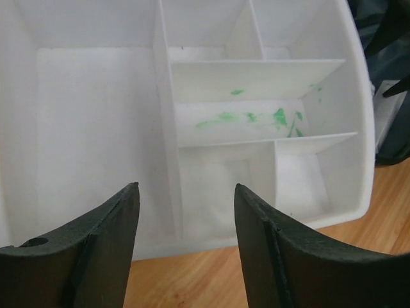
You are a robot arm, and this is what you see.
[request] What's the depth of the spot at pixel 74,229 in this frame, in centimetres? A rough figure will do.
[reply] Approx. 8 centimetres
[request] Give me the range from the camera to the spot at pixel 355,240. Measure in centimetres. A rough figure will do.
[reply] Approx. 45 centimetres
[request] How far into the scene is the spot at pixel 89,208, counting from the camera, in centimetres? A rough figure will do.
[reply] Approx. 18 centimetres
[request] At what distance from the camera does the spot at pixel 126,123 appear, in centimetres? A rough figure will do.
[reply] Approx. 20 centimetres
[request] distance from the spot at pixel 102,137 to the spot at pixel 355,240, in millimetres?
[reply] Approx. 426 millimetres
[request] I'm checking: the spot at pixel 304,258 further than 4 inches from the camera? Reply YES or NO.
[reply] NO
